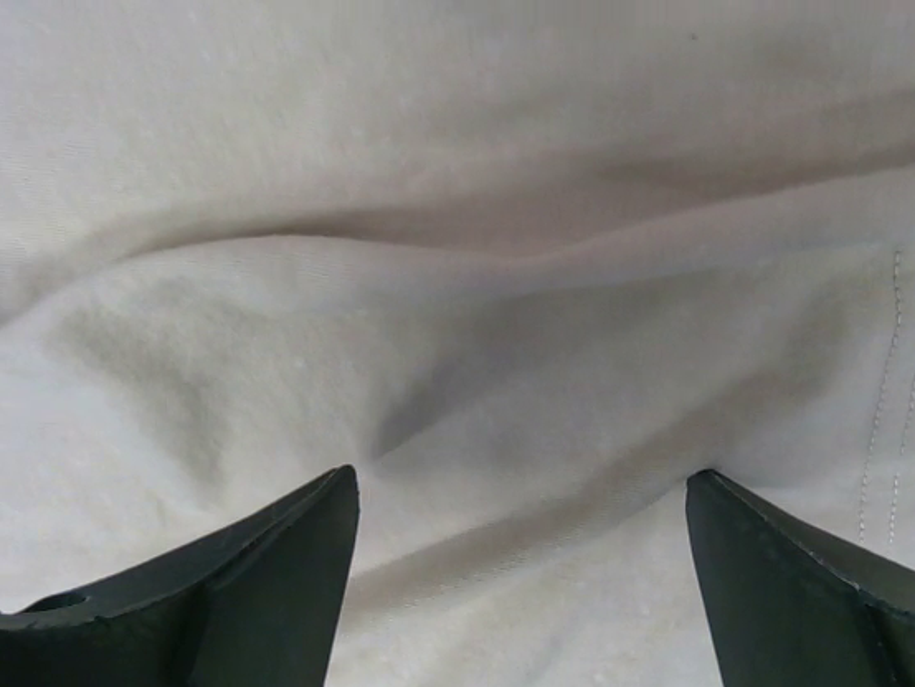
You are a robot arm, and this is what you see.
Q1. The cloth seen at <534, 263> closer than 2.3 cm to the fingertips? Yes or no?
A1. No.

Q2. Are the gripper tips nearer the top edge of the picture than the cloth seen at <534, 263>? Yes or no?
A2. No.

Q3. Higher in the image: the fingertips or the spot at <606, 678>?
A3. The fingertips.

